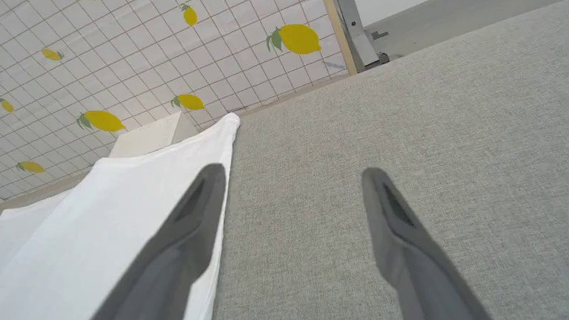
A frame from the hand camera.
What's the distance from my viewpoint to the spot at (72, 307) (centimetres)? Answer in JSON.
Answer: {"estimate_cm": 28.7}
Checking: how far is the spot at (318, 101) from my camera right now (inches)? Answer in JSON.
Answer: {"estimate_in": 14.2}
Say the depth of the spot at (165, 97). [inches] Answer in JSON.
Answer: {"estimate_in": 37.2}
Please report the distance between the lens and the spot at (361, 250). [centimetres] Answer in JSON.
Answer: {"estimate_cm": 21.9}
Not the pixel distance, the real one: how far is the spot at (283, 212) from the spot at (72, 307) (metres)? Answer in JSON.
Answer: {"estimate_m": 0.190}
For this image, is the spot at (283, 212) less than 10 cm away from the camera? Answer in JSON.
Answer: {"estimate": false}
